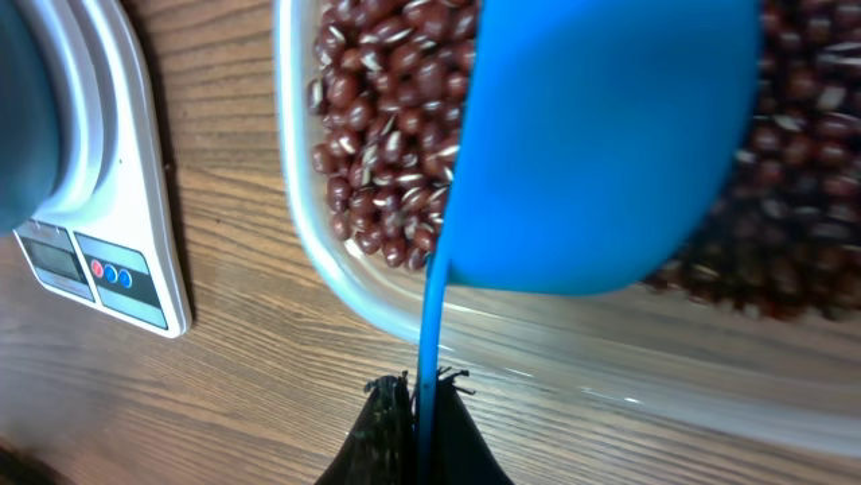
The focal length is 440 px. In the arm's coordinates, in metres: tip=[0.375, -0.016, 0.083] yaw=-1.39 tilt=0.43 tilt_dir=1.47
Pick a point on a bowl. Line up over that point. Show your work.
Bowl: pixel (748, 377)
Where the gripper would land: (519, 265)
Gap right in the image ≈ 0.082 m
Gap up in the image ≈ -0.028 m
Image right, in the arm's axes = (cos(yaw), sin(yaw)) = (cos(-1.39), sin(-1.39)) = (0.180, -0.984)
Image up, in the arm's axes = (-sin(yaw), cos(yaw)) = (0.984, 0.180)
Move = gap right × image right + gap up × image up = 0.082 × (0.180, -0.984) + (-0.028) × (0.984, 0.180) = (-0.013, -0.086) m
New position = tip + move = (0.375, -0.016) + (-0.013, -0.086) = (0.362, -0.102) m
Length of the move = √((-0.013)² + (-0.086)²) = 0.087 m
Lined up to begin with (within 0.02 m)? 0.087 ≥ 0.02, so no
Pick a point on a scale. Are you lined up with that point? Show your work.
Scale: pixel (97, 235)
Where the gripper would land: (519, 265)
Gap right in the image ≈ -0.247 m
Gap up in the image ≈ -0.016 m (measured in the arm's xy plane; from this camera angle, the point appears above the landing spot)
Image right, in the arm's axes = (cos(yaw), sin(yaw)) = (cos(-1.39), sin(-1.39)) = (0.180, -0.984)
Image up, in the arm's axes = (-sin(yaw), cos(yaw)) = (0.984, 0.180)
Move = gap right × image right + gap up × image up = -0.247 × (0.180, -0.984) + (-0.016) × (0.984, 0.180) = (-0.060, 0.240) m
New position = tip + move = (0.375, -0.016) + (-0.060, 0.240) = (0.315, 0.224) m
Length of the move = √((-0.060)² + 0.240²) = 0.247 m
Lined up (within 0.02 m)? 0.247 ≥ 0.02, so no
